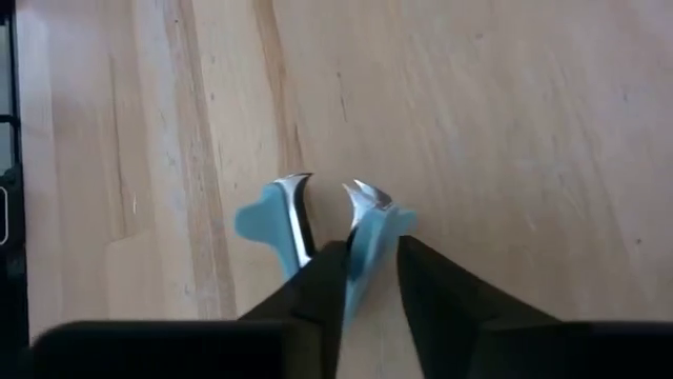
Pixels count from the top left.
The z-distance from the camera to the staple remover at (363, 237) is 101 millimetres.
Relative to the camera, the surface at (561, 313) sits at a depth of 97 millimetres.
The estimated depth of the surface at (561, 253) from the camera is 98 millimetres.
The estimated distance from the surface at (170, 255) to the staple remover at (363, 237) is 117 millimetres.
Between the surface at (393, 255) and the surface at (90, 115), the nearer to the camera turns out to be the surface at (393, 255).
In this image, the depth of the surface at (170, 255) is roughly 171 millimetres.
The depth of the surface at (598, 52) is 98 millimetres.
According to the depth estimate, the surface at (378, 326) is 120 millimetres from the camera.
